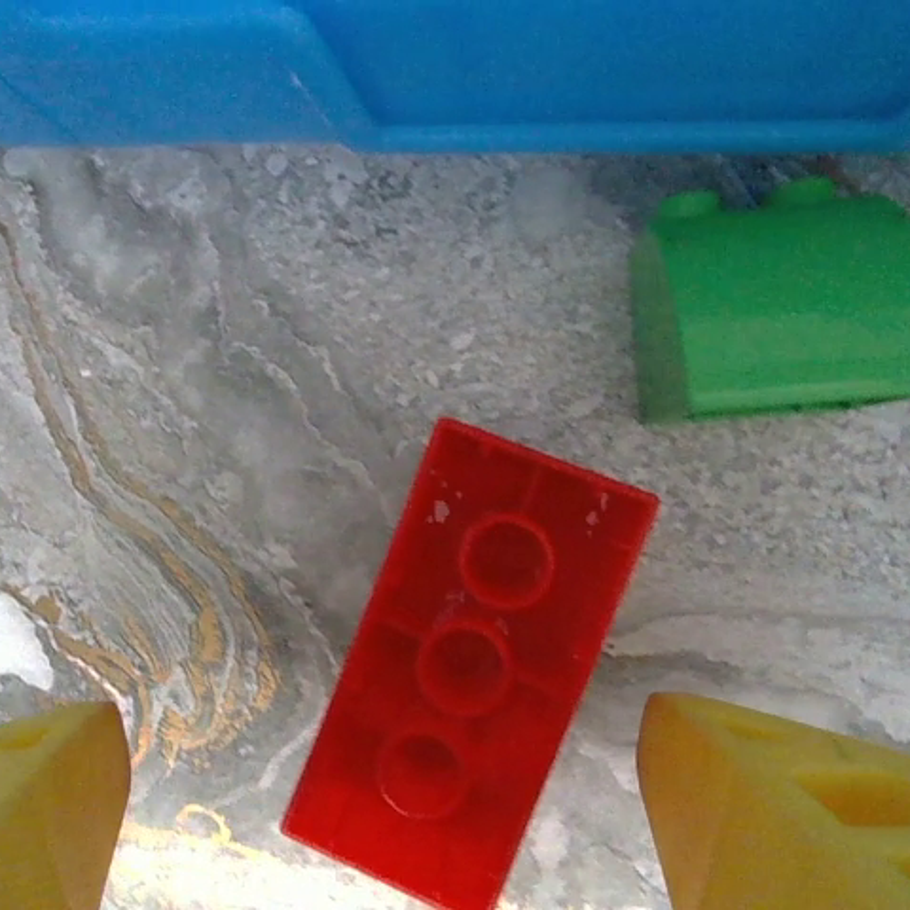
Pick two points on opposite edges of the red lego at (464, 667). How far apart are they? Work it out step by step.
Real span ≈ 3.1 cm
Edges: (361, 625), (574, 712)
Span in the image = sqrt((574 - 361)^2 + (712 - 625)^2) = 230 px
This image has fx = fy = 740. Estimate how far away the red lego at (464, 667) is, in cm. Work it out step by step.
Depth = focal length * real span / span in the image = 740 * 3.1 / 230 = 10.0 cm
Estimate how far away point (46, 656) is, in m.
0.137
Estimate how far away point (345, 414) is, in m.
0.128
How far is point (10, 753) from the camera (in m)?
0.076
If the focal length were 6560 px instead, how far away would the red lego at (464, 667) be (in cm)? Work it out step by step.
Depth = focal length * real span / span in the image = 6560 * 3.1 / 230 = 88.4 cm
